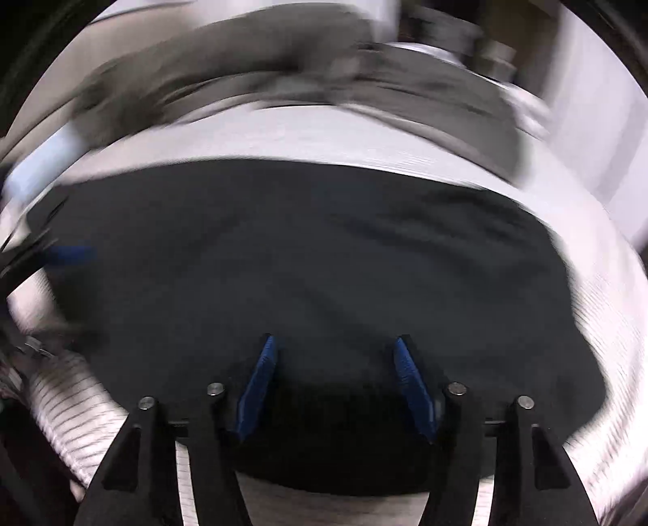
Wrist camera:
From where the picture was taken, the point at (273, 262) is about 0.165 meters away.
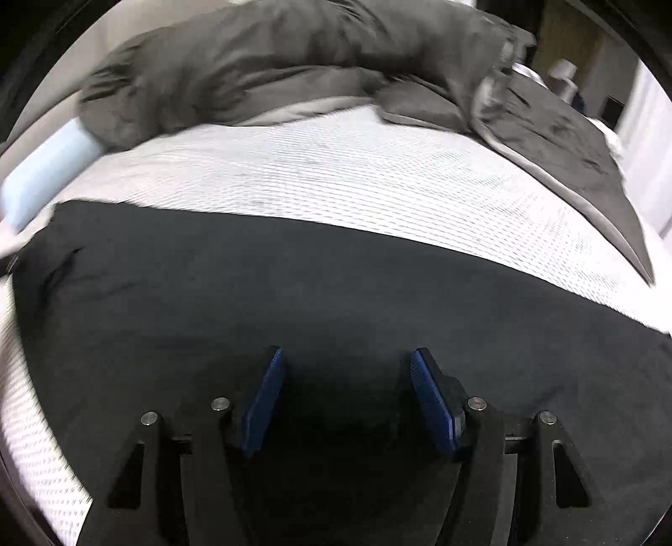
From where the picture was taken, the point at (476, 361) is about 0.127 meters away.
